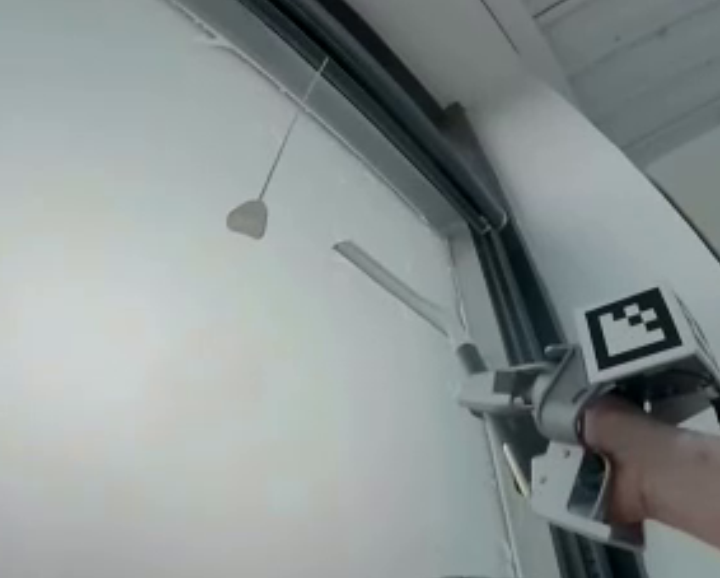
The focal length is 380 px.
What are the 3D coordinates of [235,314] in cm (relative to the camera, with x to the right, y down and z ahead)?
(-8.4, 1.5, 26.8)

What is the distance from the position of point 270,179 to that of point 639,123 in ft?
5.818

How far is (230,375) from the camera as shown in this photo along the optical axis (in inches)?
9.25

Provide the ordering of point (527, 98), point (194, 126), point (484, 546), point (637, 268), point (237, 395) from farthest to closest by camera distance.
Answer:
point (527, 98)
point (637, 268)
point (194, 126)
point (484, 546)
point (237, 395)

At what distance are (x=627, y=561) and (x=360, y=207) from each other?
520 mm

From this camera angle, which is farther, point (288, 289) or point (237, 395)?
point (288, 289)

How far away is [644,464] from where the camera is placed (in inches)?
6.23

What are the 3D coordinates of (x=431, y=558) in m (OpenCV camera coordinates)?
(0.045, 0.201, 0.239)

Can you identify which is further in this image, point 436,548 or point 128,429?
point 436,548

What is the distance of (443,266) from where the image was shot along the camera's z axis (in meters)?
0.630

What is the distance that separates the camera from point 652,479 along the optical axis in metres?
0.152

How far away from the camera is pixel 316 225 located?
1.348 feet

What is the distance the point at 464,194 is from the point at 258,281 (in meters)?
0.426

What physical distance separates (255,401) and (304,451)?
4.4 centimetres

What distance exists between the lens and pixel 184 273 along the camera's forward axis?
0.258 meters

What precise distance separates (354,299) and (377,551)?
23.1 centimetres

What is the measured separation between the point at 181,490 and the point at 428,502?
0.196m

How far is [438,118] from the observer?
121.2cm

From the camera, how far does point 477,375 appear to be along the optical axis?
0.289 meters

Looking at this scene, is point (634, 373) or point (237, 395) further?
point (237, 395)

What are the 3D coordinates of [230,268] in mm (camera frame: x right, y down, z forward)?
(-93, -16, 291)

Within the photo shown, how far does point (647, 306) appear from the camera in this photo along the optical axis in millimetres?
190

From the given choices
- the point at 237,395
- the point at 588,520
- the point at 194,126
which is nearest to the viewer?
the point at 588,520
